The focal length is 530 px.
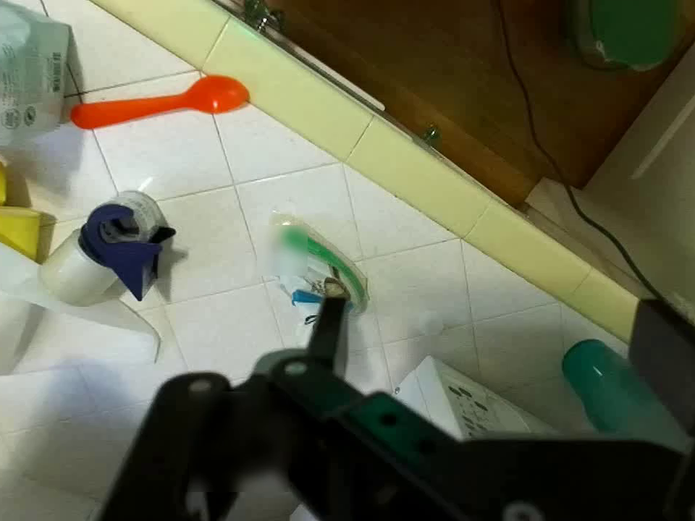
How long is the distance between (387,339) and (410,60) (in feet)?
3.588

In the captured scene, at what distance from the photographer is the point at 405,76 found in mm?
1494

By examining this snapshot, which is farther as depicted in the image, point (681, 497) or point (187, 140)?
point (187, 140)

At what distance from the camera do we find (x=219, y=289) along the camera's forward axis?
1.884 ft

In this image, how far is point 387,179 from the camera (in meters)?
0.543

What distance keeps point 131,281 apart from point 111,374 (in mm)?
157

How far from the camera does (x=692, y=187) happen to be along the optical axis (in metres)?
1.162

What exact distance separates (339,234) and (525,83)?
1.194 metres

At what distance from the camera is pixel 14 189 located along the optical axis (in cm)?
52.2

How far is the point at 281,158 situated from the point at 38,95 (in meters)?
0.202

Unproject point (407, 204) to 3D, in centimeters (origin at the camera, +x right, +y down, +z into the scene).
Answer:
(6.3, -5.9, 55.5)

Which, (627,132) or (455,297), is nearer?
(455,297)

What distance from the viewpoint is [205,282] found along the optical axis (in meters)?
0.570

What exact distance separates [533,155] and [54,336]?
1397mm

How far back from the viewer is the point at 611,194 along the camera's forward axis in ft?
4.769

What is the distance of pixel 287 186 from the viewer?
0.538 meters

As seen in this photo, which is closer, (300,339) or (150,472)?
(150,472)

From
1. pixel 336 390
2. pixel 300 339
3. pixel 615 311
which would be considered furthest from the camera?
pixel 615 311

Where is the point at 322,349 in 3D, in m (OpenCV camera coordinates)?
(-0.006, 0.021, 0.128)

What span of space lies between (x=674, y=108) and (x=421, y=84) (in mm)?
685

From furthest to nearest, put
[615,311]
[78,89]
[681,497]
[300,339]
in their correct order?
[615,311]
[300,339]
[78,89]
[681,497]

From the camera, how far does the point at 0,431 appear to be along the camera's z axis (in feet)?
2.032

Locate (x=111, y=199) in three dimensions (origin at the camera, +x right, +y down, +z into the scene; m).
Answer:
(-0.226, -0.059, 0.531)
